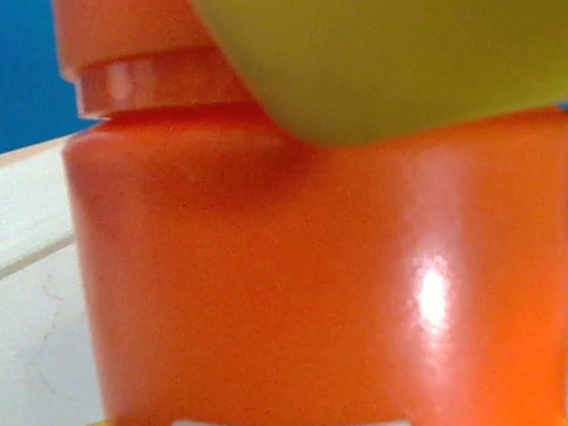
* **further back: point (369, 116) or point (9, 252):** point (9, 252)
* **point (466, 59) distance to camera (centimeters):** 4.4
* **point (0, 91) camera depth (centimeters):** 56.6
